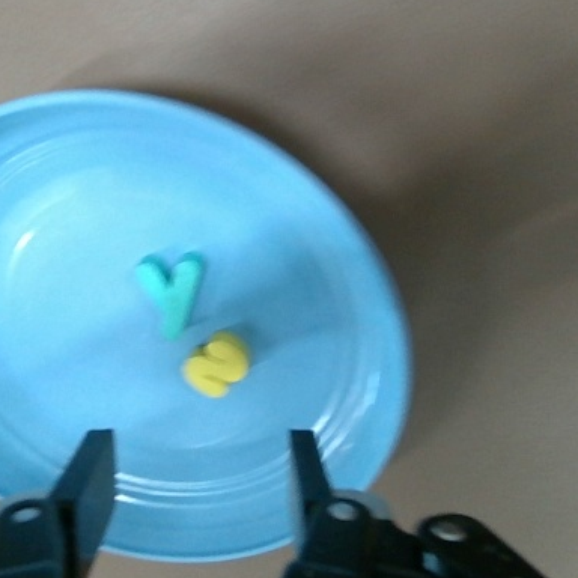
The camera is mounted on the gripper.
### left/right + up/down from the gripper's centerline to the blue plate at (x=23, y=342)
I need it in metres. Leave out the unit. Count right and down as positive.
[-0.076, -0.015]

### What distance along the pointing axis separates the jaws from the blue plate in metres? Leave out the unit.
0.071

